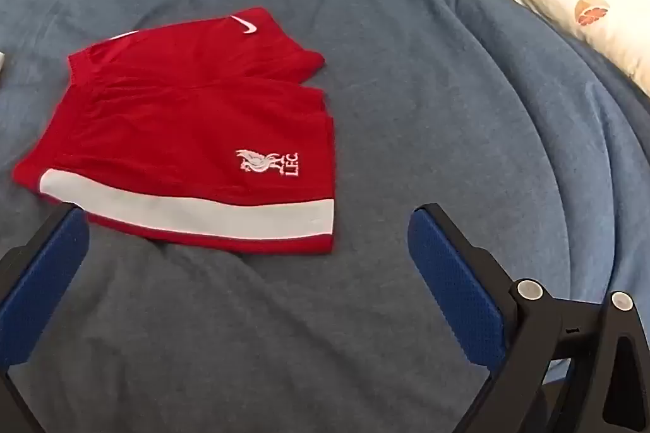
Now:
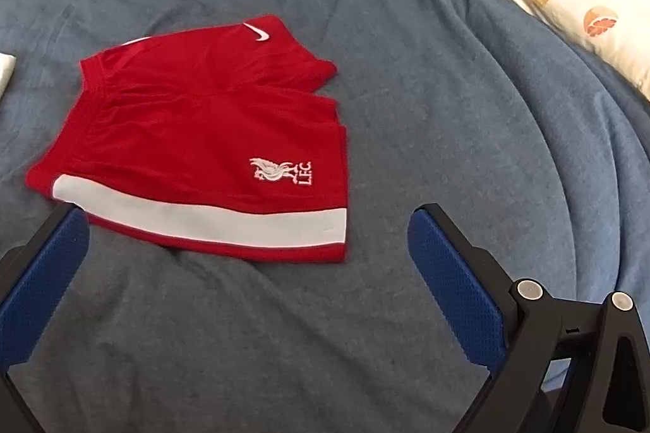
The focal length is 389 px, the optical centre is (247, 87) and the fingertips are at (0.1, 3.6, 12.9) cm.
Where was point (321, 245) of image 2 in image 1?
[308, 237]
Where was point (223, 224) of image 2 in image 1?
[210, 216]
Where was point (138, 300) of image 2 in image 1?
[124, 293]
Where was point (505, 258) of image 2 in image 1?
[496, 250]
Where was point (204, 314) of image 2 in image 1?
[191, 306]
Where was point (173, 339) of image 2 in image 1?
[159, 333]
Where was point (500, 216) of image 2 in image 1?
[490, 206]
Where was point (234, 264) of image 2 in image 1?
[220, 257]
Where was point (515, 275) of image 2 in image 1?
[512, 272]
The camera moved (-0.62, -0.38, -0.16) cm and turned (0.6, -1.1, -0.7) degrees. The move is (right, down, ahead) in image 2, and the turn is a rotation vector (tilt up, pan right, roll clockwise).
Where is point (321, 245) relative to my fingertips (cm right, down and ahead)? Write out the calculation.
In image 1: (308, 237)
Lens distortion: small
Corrected for the turn = (308, 237) rotated by (-0.6, 1.1, 0.7) degrees = (314, 243)
Parallax in x = 314 - 321 = -7 px, too small to triangulate
Estimated depth ≈ 24.9 cm
Right of the camera ≈ 5.1 cm
Down from the camera ≈ 10.9 cm
From the fingertips = (right, down, depth) - fingertips = (5.1, 10.9, 24.9) - (0.1, 3.6, 12.9) = (5.0, 7.3, 12.0) cm
Between the fingers? no
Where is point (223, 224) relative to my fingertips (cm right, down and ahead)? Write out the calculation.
In image 1: (210, 216)
Lens distortion: small
Corrected for the turn = (210, 216) rotated by (-0.6, 1.1, 0.7) degrees = (216, 220)
Parallax in x = 216 - 223 = -7 px, too small to triangulate
Estimated depth ≈ 28.0 cm
Right of the camera ≈ -1.8 cm
Down from the camera ≈ 10.3 cm
From the fingertips = (right, down, depth) - fingertips = (-1.8, 10.3, 28.0) - (0.1, 3.6, 12.9) = (-1.9, 6.7, 15.1) cm
Between the fingers? no
